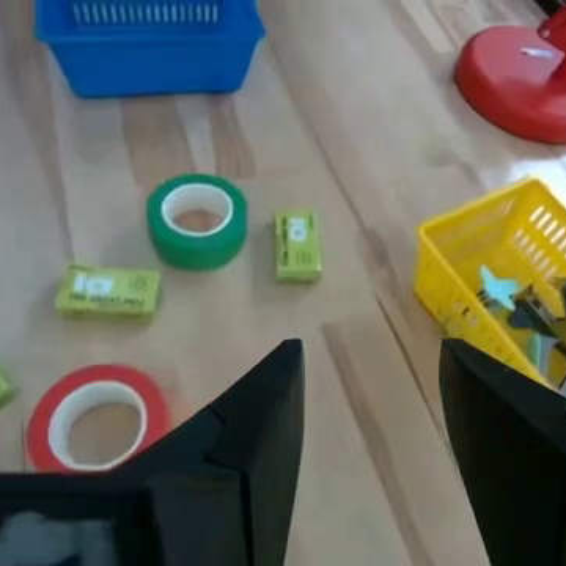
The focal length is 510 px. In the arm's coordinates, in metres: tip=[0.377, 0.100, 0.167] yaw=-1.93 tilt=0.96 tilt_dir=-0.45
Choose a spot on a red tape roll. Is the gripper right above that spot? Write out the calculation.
Red tape roll: at (98, 385)
Where the gripper would land: (310, 517)
Error right in the picture ≈ -0.109 m
Error up in the picture ≈ 0.052 m
Picture right, in the arm's axes = (cos(yaw), sin(yaw)) = (cos(-1.93), sin(-1.93)) = (-0.352, -0.936)
Picture up, in the arm's axes = (-sin(yaw), cos(yaw)) = (0.936, -0.352)
Move = error right · picture right + error up · picture up = -0.109 · (-0.352, -0.936) + 0.052 · (0.936, -0.352) = (0.087, 0.084) m
New position = tip + move = (0.377, 0.100) + (0.087, 0.084) = (0.464, 0.184) m
Distance to move = √(0.087² + 0.084²) = 0.121 m
Lined up (within 0.02 m)? 0.121 ≥ 0.02, so no
